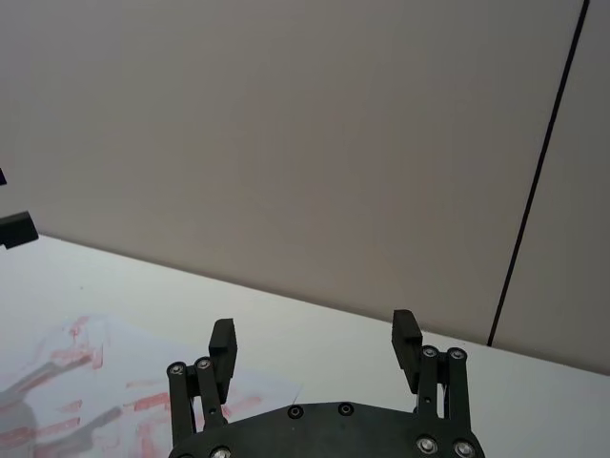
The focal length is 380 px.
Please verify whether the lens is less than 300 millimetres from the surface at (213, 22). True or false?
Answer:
false
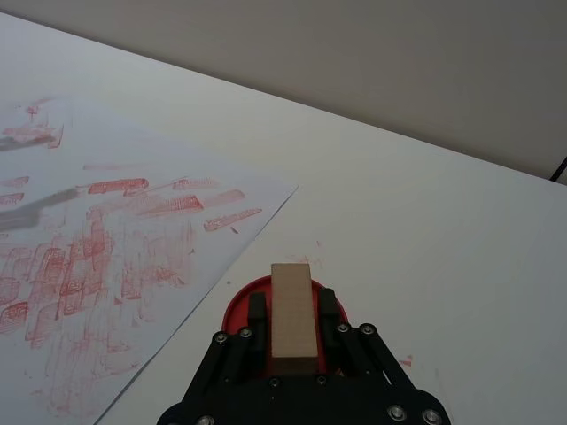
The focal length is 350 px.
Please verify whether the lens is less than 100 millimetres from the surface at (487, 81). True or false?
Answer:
false
